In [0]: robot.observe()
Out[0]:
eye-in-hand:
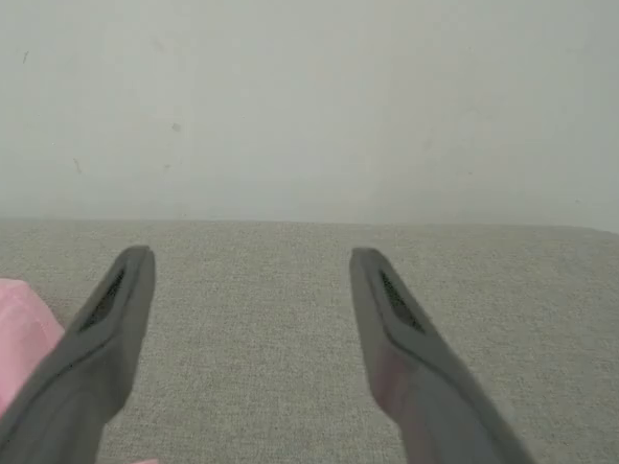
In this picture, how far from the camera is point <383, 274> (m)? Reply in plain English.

It's 0.102 m away.

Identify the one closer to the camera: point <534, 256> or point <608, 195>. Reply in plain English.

Point <534, 256> is nearer the lens.

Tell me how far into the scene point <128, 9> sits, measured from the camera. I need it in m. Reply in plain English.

Maybe 0.481 m.

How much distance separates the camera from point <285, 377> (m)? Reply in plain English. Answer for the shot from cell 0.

It's about 0.294 m away.

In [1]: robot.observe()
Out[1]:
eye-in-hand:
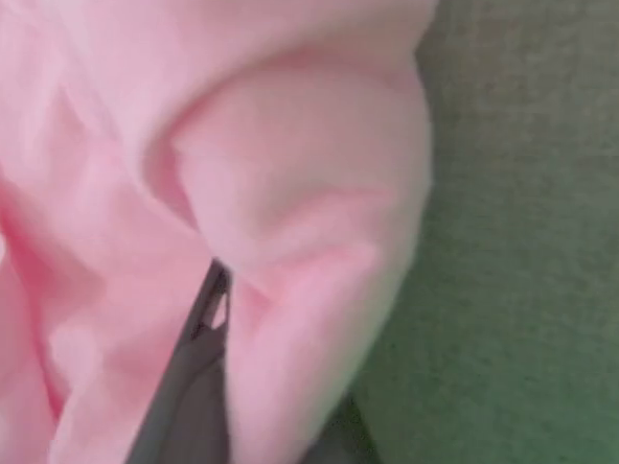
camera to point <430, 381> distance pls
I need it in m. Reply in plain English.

0.107 m from the camera.

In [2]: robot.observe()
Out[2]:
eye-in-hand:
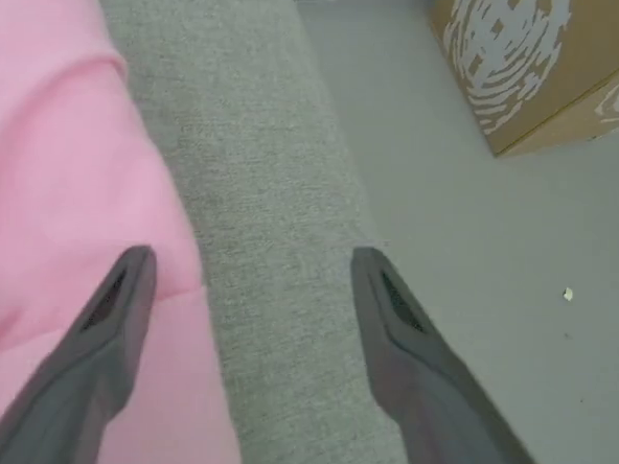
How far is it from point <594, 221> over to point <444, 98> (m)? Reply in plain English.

Looks like 0.276 m.

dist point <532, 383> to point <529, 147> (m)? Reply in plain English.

~0.336 m

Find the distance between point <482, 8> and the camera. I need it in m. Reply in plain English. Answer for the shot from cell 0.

About 0.486 m.

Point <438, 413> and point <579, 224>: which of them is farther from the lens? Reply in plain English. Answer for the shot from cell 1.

Point <438, 413> is more distant.

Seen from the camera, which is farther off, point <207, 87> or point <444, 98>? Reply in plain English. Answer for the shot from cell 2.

Probably point <444, 98>.

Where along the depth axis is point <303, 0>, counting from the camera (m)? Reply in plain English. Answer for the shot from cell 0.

I'd estimate 0.479 m.

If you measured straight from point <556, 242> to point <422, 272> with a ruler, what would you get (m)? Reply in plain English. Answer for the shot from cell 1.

Straight line: 0.025 m.

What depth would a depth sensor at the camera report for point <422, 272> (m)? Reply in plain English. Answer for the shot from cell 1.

Roughly 0.105 m from the viewpoint.

